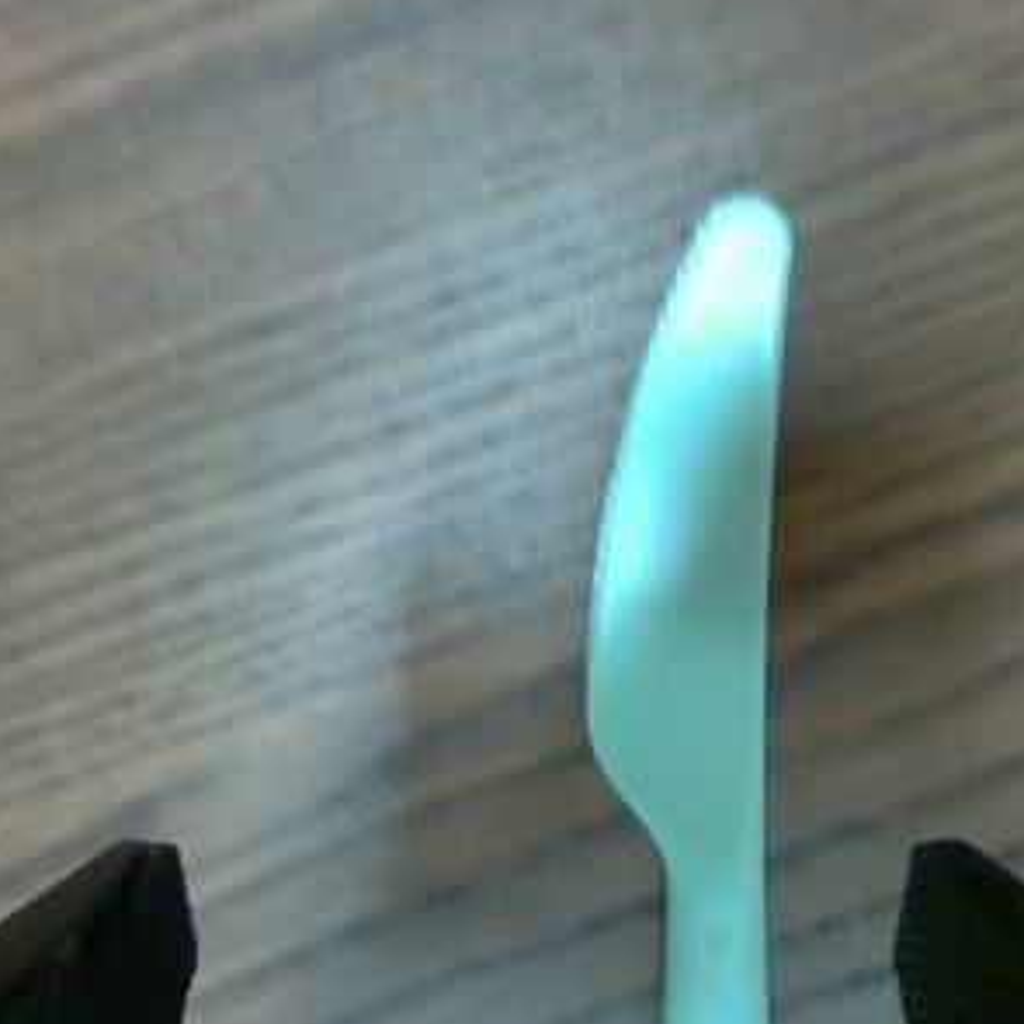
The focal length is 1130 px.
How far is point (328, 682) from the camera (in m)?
0.148
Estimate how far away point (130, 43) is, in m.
0.146
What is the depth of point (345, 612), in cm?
14.8
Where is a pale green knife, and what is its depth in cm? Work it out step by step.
Pixel: (682, 574)
Opposite edges: (591, 650), (765, 653)
Span in pixels = sqrt((765 - 591)^2 + (653 - 650)^2) = 174 px
Real span ≈ 2.2 cm
Depth = focal length * real span / span in pixels = 1130 * 2.2 / 174 = 14.3 cm
